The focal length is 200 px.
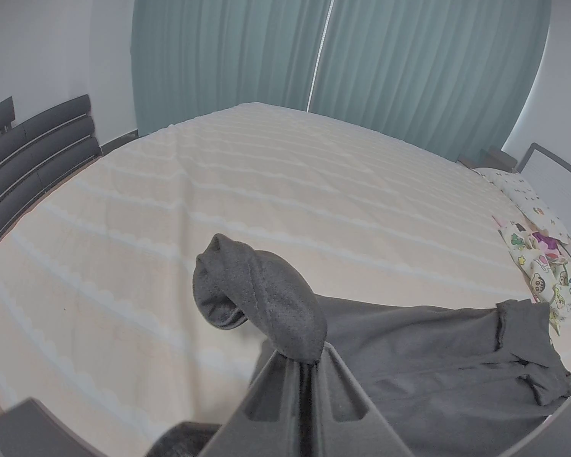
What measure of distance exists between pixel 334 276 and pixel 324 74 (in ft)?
4.861

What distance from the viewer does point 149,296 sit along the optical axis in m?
0.156

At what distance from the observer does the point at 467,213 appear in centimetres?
42.6

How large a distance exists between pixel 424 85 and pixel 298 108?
36.82 inches

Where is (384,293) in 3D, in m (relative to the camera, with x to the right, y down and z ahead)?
(0.110, 0.073, 0.198)

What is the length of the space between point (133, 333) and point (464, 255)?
478mm

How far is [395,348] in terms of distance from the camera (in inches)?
5.56

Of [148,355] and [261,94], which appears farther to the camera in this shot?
[261,94]

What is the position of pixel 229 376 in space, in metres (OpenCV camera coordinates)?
(-0.044, 0.108, 0.122)

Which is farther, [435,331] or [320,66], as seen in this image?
[320,66]

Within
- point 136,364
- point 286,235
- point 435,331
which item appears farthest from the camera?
point 286,235

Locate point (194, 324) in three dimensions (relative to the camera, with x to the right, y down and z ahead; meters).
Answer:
(-0.077, 0.078, 0.148)

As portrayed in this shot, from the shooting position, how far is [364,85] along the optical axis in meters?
1.146

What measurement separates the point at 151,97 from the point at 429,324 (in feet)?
7.437

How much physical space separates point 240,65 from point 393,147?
4.048 feet

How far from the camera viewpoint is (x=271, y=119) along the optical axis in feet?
2.468

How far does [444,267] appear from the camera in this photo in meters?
0.244

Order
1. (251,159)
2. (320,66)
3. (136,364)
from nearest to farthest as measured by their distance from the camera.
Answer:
(136,364), (251,159), (320,66)

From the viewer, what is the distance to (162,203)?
257mm

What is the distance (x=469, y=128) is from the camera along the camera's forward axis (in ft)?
3.607

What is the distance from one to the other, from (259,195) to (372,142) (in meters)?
0.687

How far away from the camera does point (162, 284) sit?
169 mm

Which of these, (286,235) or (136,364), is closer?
(136,364)
